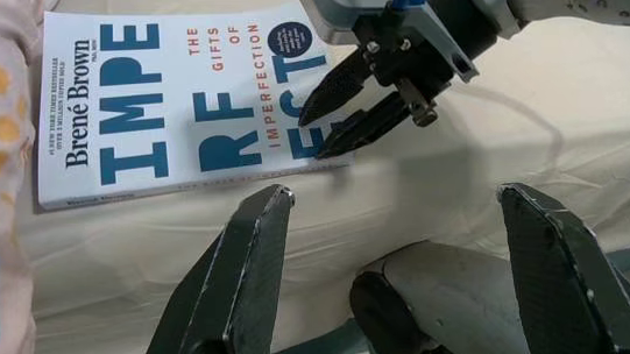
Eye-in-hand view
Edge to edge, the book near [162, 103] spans 16 cm.
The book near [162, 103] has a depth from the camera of 31 cm.
